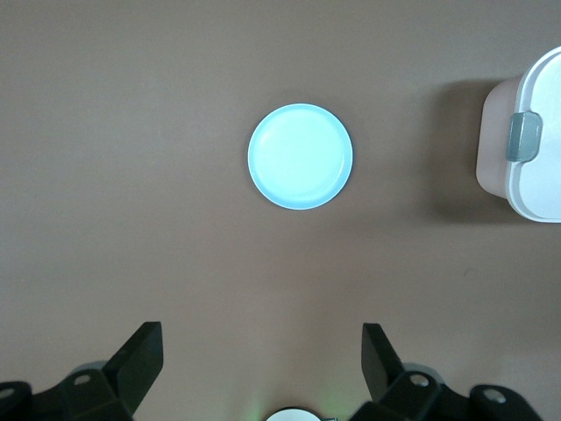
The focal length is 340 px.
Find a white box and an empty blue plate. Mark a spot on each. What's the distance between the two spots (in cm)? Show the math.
White box: pixel (538, 189), depth ≈ 46.8 cm
Empty blue plate: pixel (301, 155), depth ≈ 61.4 cm
Difference in the image plane ≈ 32.9 cm
Depth difference = 61.4 - 46.8 = 14.6 cm
Total distance = √(difference in the image plane² + depth difference²) = √(32.9² + 14.6²) = 36.0 cm
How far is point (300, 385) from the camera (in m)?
0.717
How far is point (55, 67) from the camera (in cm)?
59.5
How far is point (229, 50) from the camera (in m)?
0.585
